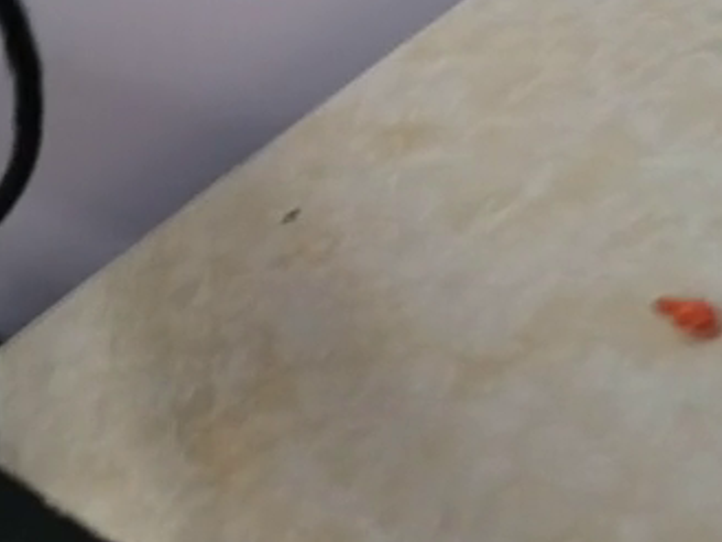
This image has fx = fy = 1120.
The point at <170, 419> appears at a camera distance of 573 millimeters.
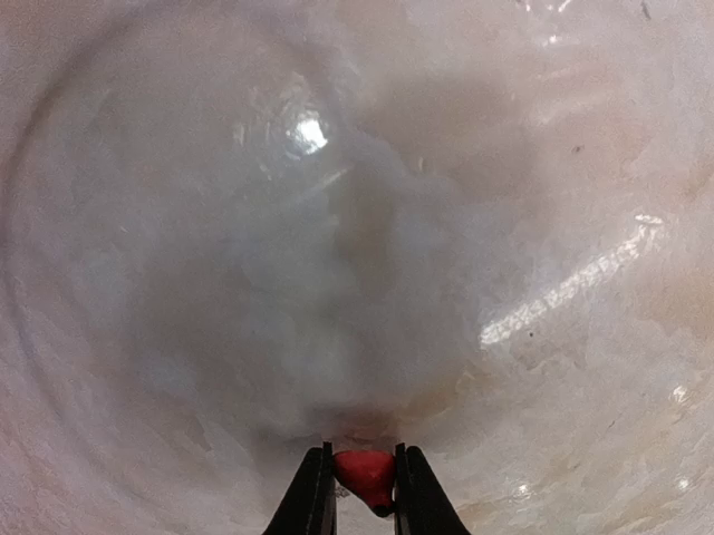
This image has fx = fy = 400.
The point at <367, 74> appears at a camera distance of 75 millimeters.
